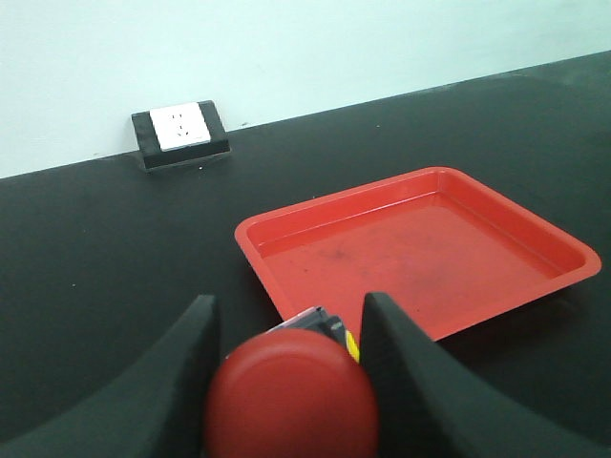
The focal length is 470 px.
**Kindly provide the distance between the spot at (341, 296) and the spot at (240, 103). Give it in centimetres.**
52.4

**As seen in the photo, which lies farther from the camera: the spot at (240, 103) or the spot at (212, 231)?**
spot at (240, 103)

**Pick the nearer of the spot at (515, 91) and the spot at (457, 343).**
spot at (457, 343)

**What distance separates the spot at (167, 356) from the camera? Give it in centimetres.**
8.3

